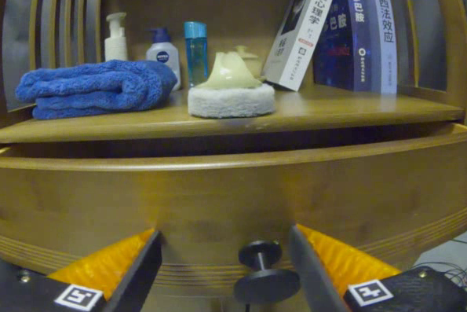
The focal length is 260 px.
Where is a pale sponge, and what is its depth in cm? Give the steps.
Pixel: (235, 102)
Edge pixels: (187, 103), (274, 100)
Span in pixels = √((274 - 187)² + (103 - 100)²) = 87 px
True span ≈ 6.9 cm
Distance = focal length × true span / span in pixels = 260 × 6.9 / 87 = 20.6 cm
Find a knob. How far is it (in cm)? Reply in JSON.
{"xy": [270, 284], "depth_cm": 11.5}
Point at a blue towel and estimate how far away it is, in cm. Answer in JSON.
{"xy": [113, 86], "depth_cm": 23.4}
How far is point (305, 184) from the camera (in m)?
0.140
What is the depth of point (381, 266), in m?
0.084
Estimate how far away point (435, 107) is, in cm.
22.5
